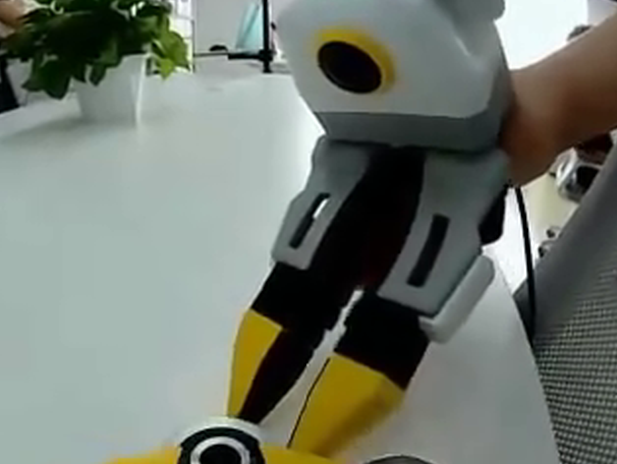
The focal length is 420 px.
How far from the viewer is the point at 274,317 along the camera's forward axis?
153 millimetres

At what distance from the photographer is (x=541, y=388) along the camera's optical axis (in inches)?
6.99

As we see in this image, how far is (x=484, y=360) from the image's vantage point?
0.196m

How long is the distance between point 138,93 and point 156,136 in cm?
21.7

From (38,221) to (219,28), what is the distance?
18.076 ft

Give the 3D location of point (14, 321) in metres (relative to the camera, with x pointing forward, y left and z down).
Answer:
(0.185, 0.162, 0.049)

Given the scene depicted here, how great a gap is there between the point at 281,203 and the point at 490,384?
237 mm

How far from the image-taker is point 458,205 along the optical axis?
139 mm

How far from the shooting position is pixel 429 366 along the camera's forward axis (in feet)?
0.625

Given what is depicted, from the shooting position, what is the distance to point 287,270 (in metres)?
0.162

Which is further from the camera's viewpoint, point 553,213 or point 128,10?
point 553,213

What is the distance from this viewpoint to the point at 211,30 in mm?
5012

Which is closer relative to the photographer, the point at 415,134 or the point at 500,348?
the point at 415,134

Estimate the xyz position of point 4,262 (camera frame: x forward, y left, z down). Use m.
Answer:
(0.238, 0.214, 0.019)

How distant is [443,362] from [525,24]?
240.27 inches

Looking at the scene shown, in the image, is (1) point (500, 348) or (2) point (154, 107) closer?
(1) point (500, 348)

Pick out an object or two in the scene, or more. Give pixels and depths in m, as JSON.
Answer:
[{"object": "plant", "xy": [97, 26], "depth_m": 0.602}, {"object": "metal wheel", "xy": [221, 463], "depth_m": 0.118}]

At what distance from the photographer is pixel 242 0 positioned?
4.896 meters
